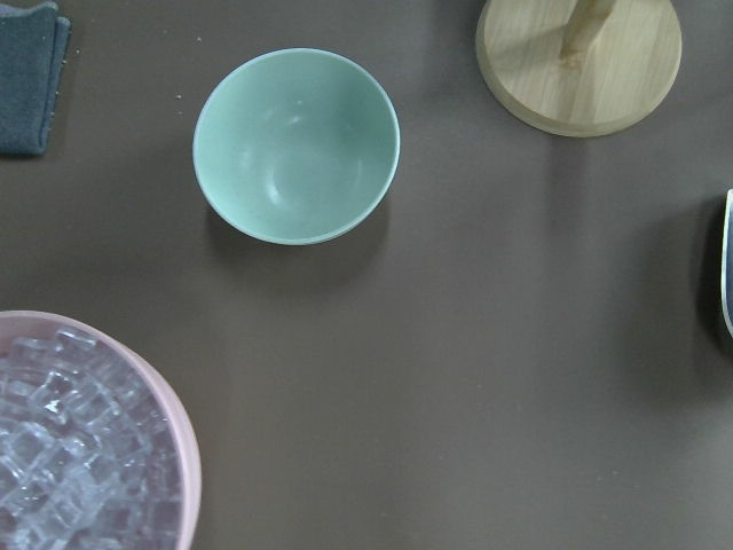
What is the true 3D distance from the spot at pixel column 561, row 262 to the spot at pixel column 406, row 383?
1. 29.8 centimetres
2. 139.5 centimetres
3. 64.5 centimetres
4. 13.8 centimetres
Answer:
4
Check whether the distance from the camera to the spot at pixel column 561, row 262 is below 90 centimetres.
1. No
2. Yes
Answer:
2
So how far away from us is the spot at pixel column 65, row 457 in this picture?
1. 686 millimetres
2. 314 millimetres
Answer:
2
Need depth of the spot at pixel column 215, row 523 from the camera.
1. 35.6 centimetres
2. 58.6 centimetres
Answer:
1
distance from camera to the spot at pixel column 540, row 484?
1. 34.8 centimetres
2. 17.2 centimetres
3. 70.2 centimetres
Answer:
1
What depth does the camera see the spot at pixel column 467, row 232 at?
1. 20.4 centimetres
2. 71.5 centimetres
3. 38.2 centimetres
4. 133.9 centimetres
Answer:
3
